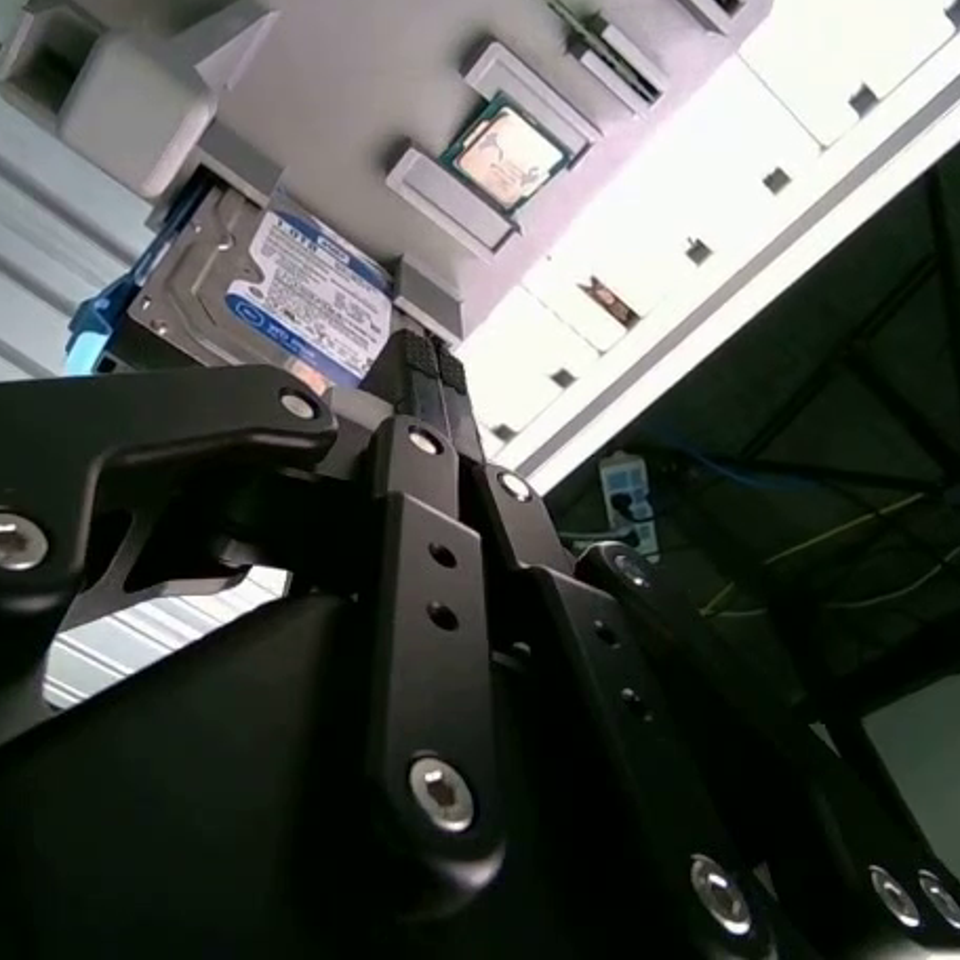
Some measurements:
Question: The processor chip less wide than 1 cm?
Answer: No.

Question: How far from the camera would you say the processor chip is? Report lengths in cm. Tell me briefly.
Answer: Approximately 32.1 cm.

